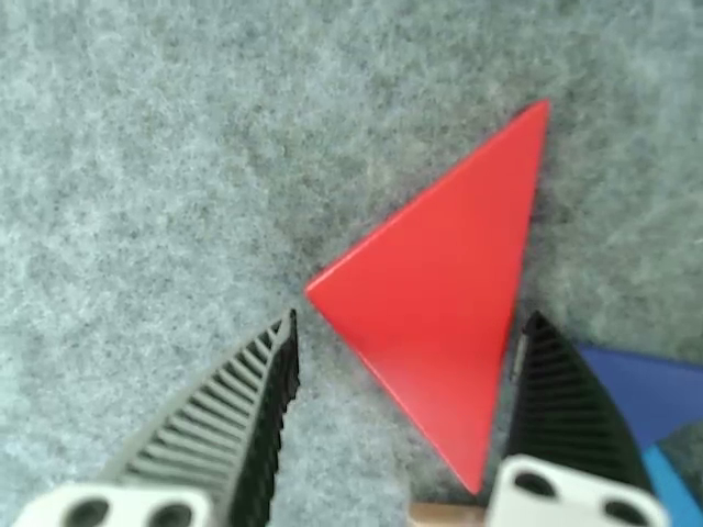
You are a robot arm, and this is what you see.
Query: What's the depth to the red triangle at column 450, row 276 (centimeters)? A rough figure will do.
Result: The estimated depth of the red triangle at column 450, row 276 from the camera is 11 cm.
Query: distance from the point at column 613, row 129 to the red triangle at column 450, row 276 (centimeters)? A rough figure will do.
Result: Going straight from the point at column 613, row 129 to the red triangle at column 450, row 276 covers 5 cm.
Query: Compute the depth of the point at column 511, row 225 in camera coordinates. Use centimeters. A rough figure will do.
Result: The depth of the point at column 511, row 225 is 11 cm.
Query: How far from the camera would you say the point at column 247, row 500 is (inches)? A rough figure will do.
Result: Looking through the camera, the point at column 247, row 500 is about 3 in away.
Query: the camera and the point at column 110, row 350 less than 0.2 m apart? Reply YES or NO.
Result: YES.
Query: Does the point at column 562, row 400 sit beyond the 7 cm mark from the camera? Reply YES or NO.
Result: YES.
